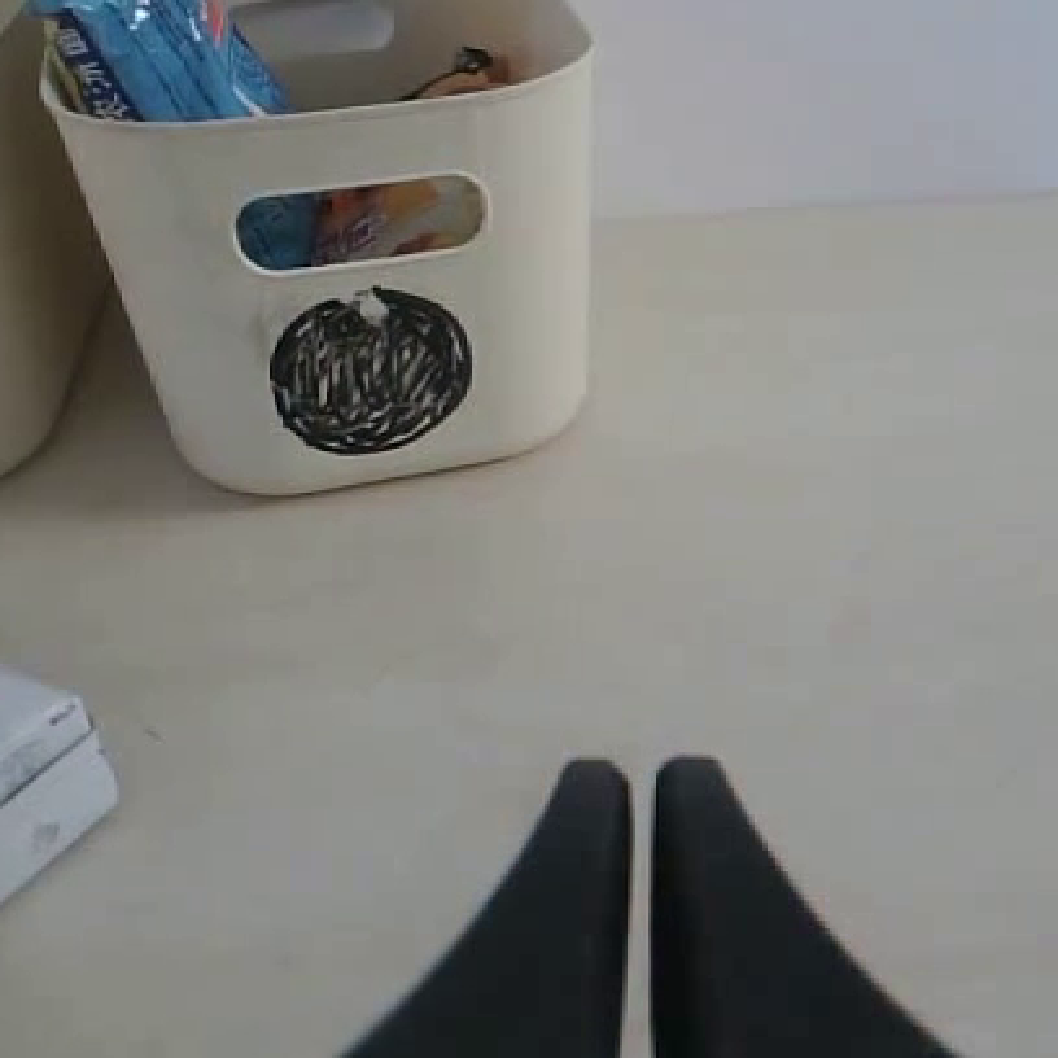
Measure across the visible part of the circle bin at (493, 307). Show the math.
Physical span ≈ 15.7 cm
Opposite edges: (99, 227), (588, 200)
Span in pixels = √((588 − 99)² + (227 − 200)²) = 490 px
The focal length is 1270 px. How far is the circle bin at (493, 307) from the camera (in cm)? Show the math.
Depth = focal length × physical span ÷ span in pixels = 1270 × 15.7 ÷ 490 = 40.7 cm
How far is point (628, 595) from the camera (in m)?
0.422
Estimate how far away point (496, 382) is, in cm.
45.8
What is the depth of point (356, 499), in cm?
46.9
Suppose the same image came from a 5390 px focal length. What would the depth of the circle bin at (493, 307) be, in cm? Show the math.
Depth = focal length × physical span ÷ span in pixels = 5390 × 15.7 ÷ 490 = 172.7 cm
